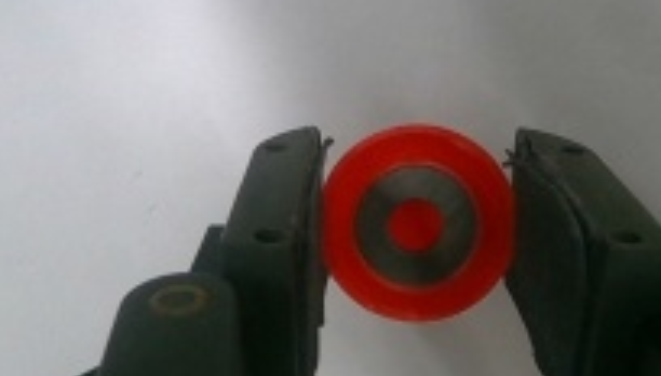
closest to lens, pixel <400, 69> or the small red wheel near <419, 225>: small red wheel near <419, 225>
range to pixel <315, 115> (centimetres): 14.5
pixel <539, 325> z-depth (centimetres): 8.9
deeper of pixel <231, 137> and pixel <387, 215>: pixel <231, 137>
